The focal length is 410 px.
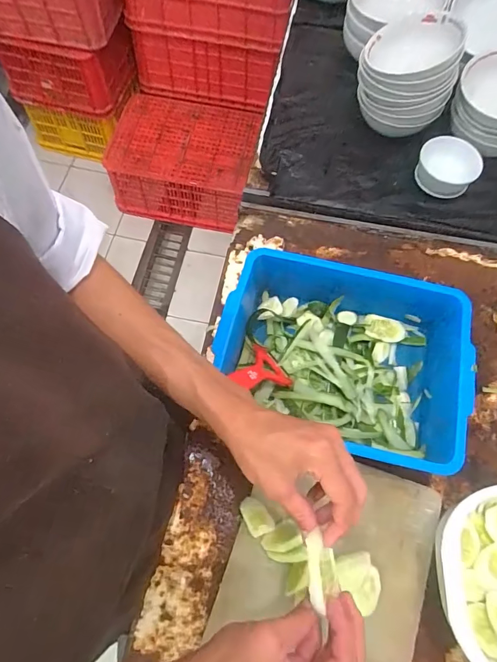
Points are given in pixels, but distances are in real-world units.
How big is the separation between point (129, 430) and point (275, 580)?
29.0cm

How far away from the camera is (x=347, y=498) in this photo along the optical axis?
0.33m

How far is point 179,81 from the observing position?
63.65 inches

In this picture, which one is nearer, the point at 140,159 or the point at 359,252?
the point at 359,252

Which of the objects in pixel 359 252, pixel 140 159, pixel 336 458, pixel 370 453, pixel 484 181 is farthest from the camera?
pixel 140 159

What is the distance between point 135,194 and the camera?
1.67 meters

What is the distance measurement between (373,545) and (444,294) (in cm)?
32.6

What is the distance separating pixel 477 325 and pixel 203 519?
19.10 inches

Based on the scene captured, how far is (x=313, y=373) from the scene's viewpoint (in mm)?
569

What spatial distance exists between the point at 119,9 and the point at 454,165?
1.43 metres

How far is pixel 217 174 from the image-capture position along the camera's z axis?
5.118 feet

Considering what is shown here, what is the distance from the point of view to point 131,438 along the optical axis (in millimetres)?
333

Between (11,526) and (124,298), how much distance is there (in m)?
0.23

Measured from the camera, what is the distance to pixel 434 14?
0.66m

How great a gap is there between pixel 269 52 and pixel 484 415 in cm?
141.8

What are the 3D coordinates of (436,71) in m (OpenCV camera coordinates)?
(0.285, -0.394, 0.624)

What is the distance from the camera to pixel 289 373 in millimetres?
579

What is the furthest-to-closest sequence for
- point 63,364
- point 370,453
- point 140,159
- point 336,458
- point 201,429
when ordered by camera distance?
point 140,159 > point 201,429 > point 370,453 > point 336,458 > point 63,364

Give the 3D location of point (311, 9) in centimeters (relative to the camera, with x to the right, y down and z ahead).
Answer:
(14.0, -71.3, 91.0)

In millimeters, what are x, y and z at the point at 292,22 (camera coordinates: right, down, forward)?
(99, -692, 920)

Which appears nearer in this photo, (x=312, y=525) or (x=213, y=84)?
(x=312, y=525)

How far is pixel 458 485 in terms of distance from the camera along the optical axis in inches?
21.05

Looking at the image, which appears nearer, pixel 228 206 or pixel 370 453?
pixel 370 453
